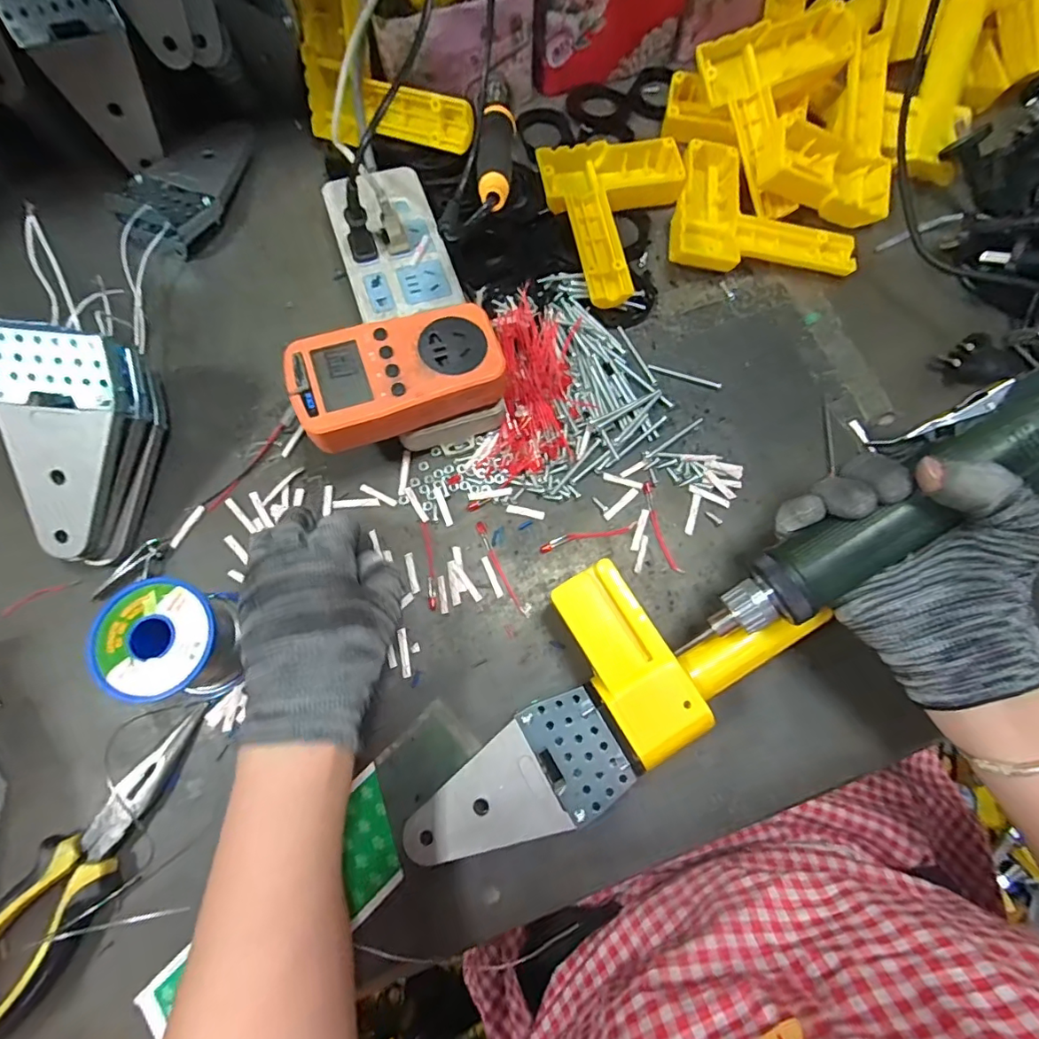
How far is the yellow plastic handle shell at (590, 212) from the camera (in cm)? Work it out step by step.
Opposite edges: (603, 140), (603, 310)
Actual size ≈ 13.6 cm
Size in pixels = 310 − 140 = 170 px
Focal length ≈ 520 px
Depth = focal length × actual size ÷ size in pixels = 520 × 13.6 ÷ 170 = 41.6 cm
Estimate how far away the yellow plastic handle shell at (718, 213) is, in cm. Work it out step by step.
Opposite edges: (668, 239), (854, 239)
Actual size ≈ 15.1 cm
Size in pixels = 854 − 668 = 186 px
Depth = focal length × actual size ÷ size in pixels = 520 × 15.1 ÷ 186 = 42.2 cm
